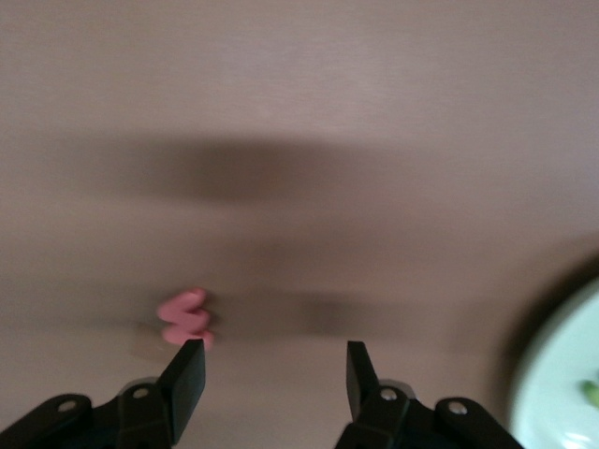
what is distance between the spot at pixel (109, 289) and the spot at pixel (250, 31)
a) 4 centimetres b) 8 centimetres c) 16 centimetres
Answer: c)
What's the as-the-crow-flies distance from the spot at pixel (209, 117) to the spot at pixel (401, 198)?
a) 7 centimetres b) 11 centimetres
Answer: b)
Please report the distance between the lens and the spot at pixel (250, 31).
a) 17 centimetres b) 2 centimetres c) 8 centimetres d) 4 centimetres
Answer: a)
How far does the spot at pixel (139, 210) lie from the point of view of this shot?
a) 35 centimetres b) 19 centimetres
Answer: b)
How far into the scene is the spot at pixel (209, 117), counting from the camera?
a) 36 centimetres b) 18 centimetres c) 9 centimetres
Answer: b)
